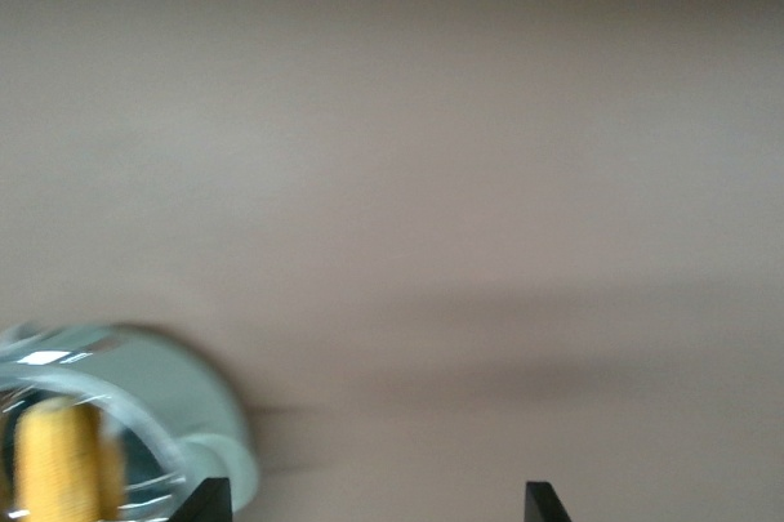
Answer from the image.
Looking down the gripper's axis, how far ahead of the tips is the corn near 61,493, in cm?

about 19.7 centimeters

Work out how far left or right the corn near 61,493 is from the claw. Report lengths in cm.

left: 25.2 centimeters

